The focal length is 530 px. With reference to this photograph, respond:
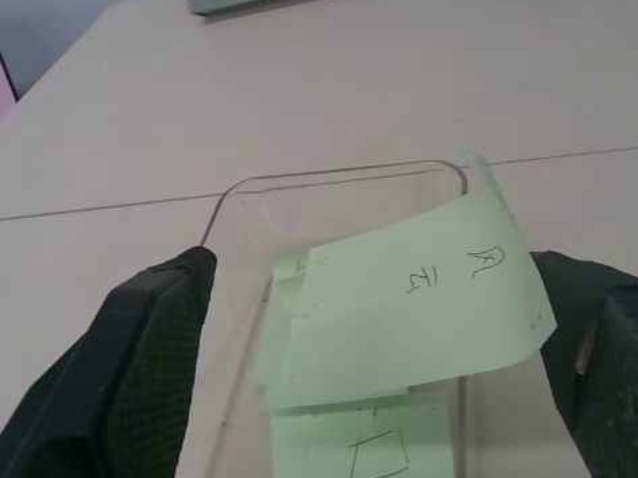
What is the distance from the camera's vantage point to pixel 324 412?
18.0 cm

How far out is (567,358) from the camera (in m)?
0.081

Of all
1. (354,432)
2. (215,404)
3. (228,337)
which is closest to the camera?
(354,432)

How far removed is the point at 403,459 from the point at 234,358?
8.4 centimetres

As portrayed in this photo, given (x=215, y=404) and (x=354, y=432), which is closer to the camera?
(x=354, y=432)

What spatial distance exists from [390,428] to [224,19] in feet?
1.658

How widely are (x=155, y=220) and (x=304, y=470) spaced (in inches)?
7.85

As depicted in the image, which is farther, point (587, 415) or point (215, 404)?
point (215, 404)

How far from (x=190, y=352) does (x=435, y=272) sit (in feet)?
0.193

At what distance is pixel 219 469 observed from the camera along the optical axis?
18.5 centimetres

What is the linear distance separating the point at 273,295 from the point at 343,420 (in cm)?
8.0

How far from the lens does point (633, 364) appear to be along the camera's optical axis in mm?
66

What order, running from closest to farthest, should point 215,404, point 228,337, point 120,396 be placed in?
point 120,396 < point 215,404 < point 228,337

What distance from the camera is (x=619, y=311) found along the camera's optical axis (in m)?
0.069

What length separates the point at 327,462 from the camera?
0.171m

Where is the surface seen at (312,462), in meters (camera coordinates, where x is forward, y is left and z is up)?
(0.172, 0.002, -0.072)

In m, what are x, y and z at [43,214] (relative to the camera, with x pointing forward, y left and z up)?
(0.377, 0.194, 0.017)

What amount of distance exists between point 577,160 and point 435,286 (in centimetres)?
18.3

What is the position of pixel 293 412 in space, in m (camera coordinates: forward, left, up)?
(0.183, 0.009, -0.059)

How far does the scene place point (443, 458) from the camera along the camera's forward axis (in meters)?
0.170

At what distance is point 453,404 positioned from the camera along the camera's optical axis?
0.620 feet

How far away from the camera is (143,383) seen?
0.225 ft
